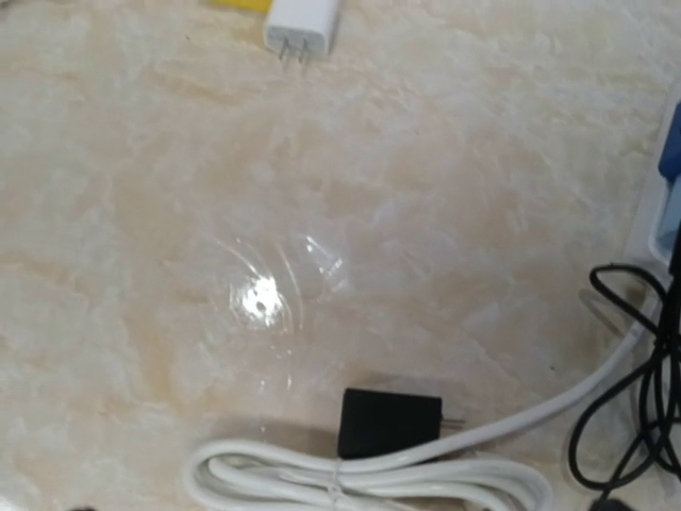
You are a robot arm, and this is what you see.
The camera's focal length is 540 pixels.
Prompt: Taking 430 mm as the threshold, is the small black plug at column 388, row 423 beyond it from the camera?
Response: No.

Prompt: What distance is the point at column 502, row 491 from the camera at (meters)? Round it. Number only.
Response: 0.24

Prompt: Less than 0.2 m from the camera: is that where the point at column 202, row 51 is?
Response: No.

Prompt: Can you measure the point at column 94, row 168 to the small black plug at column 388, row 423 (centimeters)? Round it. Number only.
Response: 23

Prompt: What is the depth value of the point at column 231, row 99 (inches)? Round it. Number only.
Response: 13

